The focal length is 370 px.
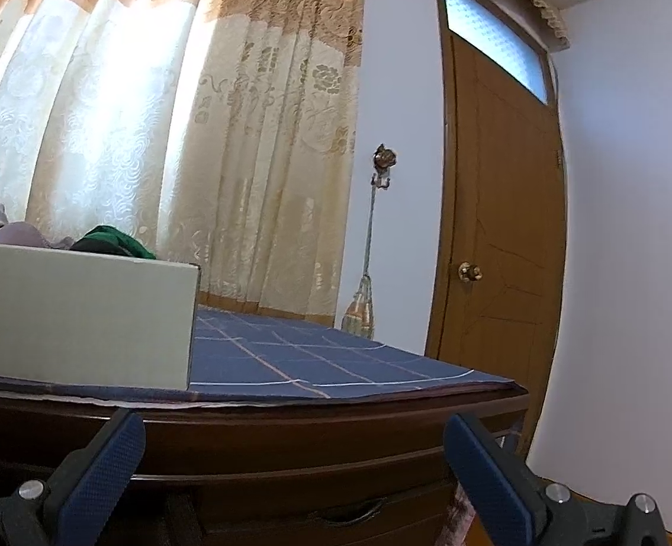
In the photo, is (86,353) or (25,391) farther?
(86,353)

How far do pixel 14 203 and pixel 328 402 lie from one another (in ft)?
2.42

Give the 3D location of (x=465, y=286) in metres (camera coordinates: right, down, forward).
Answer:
(0.432, 0.037, 1.157)

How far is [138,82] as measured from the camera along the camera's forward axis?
61.7 centimetres

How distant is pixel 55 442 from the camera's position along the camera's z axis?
0.474 feet

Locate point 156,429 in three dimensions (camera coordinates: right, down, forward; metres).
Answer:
(-0.101, 0.088, 0.174)

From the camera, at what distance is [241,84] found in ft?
2.36

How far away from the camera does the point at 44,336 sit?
0.17 metres

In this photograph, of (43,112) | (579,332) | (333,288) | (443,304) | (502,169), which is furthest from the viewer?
(579,332)

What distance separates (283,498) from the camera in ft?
0.81

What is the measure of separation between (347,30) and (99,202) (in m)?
0.75

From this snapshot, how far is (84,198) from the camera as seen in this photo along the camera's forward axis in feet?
1.96

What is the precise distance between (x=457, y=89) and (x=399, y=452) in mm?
1272

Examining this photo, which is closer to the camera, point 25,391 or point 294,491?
point 25,391

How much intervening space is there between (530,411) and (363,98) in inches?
58.58

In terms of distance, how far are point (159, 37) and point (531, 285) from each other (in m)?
1.53

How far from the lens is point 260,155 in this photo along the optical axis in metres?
0.77

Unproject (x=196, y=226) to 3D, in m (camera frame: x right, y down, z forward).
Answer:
(-0.283, -0.099, 0.704)

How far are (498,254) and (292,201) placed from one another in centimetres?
83.4

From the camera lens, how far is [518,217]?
4.329 feet

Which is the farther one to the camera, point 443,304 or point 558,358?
point 558,358

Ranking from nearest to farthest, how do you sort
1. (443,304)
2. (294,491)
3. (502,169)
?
(294,491)
(443,304)
(502,169)

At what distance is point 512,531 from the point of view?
0.202 feet
